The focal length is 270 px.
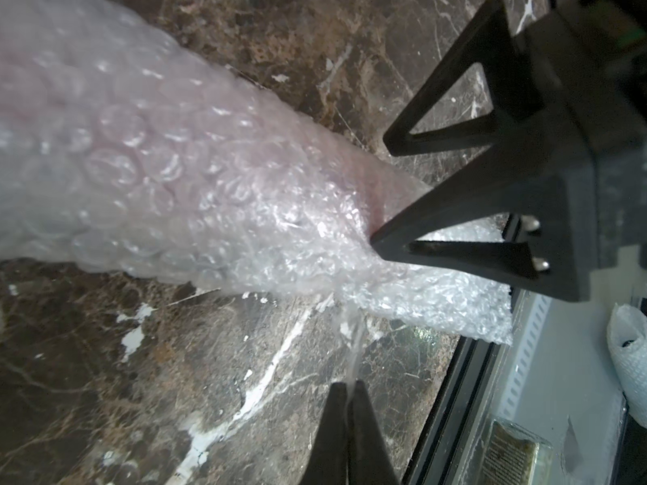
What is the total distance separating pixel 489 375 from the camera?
0.258 m

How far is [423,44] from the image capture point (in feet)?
0.692

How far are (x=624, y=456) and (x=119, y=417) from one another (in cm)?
86.3

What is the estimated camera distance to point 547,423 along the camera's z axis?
1.061ft

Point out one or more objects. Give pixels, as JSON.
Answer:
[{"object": "thin clear strip", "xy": [354, 348]}]

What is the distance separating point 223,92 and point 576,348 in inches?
20.35

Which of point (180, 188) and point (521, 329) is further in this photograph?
point (521, 329)

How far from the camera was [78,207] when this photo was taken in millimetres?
82

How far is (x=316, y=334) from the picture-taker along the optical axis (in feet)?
0.572

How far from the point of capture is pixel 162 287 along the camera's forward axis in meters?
0.136

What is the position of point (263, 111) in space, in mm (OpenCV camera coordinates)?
(-23, -48, 109)

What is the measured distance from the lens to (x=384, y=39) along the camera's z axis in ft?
0.634

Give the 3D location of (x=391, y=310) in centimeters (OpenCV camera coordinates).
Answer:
(3.6, 3.3, 13.9)

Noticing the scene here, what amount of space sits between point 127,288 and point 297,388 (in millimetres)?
104

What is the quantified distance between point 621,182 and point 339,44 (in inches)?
6.76

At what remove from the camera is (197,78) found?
0.097 meters

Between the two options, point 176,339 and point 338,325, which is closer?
point 176,339
